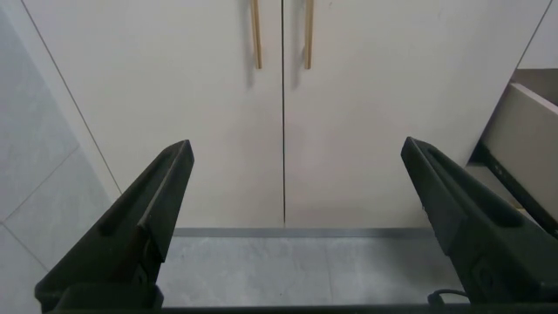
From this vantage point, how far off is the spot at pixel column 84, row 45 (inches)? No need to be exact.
Approx. 19 in.

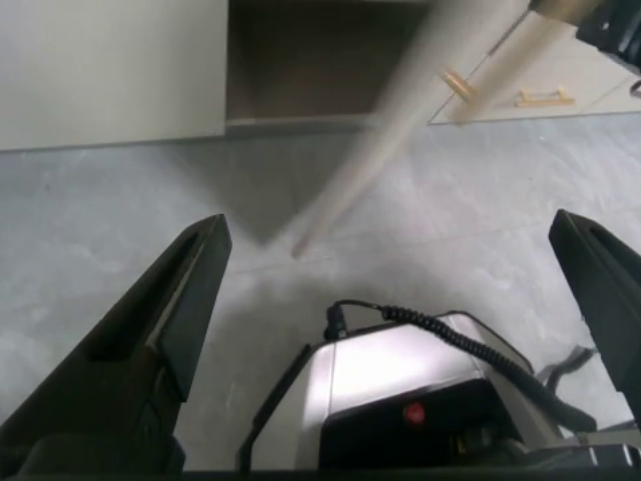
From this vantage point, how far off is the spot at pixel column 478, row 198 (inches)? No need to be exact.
Approx. 38 in.

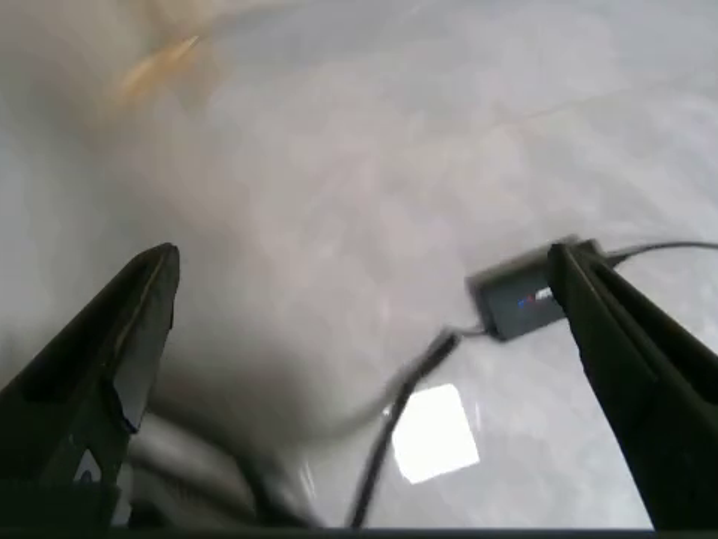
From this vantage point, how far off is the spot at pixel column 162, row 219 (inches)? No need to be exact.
Approx. 31 in.

